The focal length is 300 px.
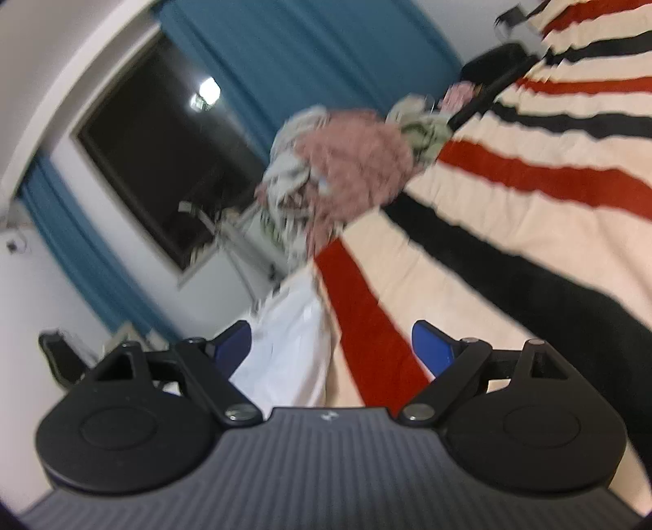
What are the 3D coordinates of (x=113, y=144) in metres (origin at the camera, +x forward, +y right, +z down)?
(1.693, -1.601, -0.803)

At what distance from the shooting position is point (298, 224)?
1394 millimetres

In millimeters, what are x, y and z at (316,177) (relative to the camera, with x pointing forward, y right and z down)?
(1297, -67, -334)

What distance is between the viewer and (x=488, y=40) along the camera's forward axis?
4.121ft

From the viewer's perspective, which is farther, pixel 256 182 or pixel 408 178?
pixel 256 182

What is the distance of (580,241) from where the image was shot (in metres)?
0.263

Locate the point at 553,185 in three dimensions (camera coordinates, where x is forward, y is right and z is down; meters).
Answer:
(0.365, 0.342, -0.105)

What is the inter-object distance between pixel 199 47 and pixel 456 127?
62.25 inches

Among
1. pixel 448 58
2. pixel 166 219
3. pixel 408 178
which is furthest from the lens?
pixel 166 219

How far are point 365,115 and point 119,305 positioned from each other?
6.882 feet

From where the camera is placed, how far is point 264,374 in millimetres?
472

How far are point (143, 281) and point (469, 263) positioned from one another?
2188 millimetres

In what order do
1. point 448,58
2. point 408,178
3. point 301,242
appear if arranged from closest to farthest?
point 408,178 < point 301,242 < point 448,58

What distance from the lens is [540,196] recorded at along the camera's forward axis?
0.377m

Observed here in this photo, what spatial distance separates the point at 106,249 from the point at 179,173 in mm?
797

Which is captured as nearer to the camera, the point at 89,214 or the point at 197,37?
the point at 197,37

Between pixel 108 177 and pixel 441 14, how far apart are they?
255.8cm

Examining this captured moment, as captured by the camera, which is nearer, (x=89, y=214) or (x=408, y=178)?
(x=408, y=178)

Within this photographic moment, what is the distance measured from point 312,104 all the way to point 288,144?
0.446m

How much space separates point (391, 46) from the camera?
156.4cm

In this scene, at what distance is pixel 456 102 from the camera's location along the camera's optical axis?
127.6 cm

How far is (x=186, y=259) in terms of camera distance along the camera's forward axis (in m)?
2.003

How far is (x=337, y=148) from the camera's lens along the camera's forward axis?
120.8cm
